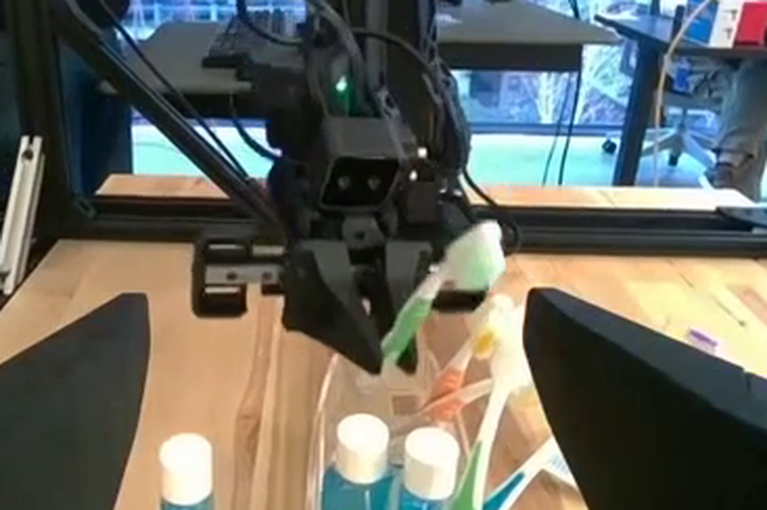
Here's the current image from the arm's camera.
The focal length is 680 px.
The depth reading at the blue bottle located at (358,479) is 288 mm.
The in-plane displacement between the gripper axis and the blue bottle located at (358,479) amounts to 20 mm right and 158 mm down.
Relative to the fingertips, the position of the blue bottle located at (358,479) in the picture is lower.
